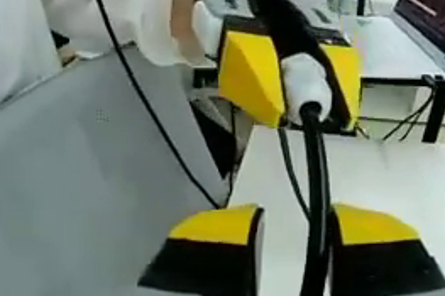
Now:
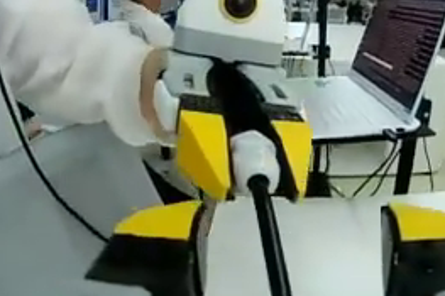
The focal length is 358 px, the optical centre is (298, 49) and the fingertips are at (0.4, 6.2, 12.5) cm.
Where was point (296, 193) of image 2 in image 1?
[349, 120]
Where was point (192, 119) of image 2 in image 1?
[240, 40]
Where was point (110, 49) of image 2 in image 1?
out of view
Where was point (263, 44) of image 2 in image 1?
out of view
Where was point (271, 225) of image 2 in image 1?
[320, 160]
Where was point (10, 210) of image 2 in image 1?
[45, 142]
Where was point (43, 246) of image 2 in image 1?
[78, 182]
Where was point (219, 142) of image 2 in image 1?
[270, 65]
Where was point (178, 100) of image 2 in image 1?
[221, 21]
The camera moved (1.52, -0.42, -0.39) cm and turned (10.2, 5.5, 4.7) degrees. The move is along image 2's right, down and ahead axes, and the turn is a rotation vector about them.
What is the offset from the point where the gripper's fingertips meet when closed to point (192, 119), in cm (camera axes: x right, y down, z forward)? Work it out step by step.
In image 1: (240, 40)
Lens distortion: too large to triangulate
Estimated depth ~ 15.8 cm
Right of the camera ~ -4.9 cm
Down from the camera ~ 3.2 cm
Offset = (right, down, depth) - fingertips = (-4.9, 3.2, 15.8) - (0.4, 6.2, 12.5) = (-5.3, -3.0, 3.3) cm
Between the fingers? no
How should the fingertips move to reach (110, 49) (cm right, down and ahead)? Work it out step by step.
In image 1: out of view, so can't triangulate
Estimated depth ~ 30.8 cm
Right of the camera ~ -17.9 cm
Down from the camera ~ 0.1 cm
Offset = (right, down, depth) - fingertips = (-17.9, 0.1, 30.8) - (0.4, 6.2, 12.5) = (-18.3, -6.1, 18.3) cm
Between the fingers? no
